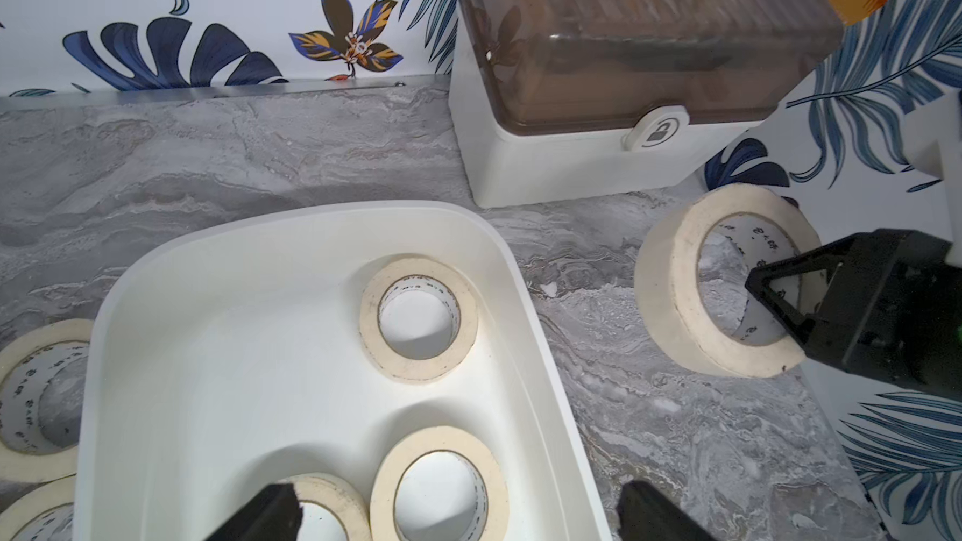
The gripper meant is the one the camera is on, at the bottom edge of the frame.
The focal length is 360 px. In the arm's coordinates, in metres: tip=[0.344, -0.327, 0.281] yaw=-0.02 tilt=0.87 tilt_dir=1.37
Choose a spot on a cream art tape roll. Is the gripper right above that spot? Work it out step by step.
Cream art tape roll: pixel (744, 212)
Spot straight below the gripper: (402, 471)
Gap right in the picture ≈ 0.208 m
Gap up in the picture ≈ 0.152 m
Picture right, in the arm's axes = (cos(yaw), sin(yaw)) = (cos(-0.02), sin(-0.02)) = (1.000, -0.020)
Picture up, in the arm's axes = (-sin(yaw), cos(yaw)) = (0.020, 1.000)
Move = gap right × picture right + gap up × picture up = 0.208 × (1.000, -0.020) + 0.152 × (0.020, 1.000) = (0.211, 0.148) m
New position = tip + move = (0.344, -0.327) + (0.211, 0.148) = (0.555, -0.179) m
Length of the move = √(0.211² + 0.148²) = 0.258 m
Lined up (within 0.02 m)? 0.258 ≥ 0.02, so no
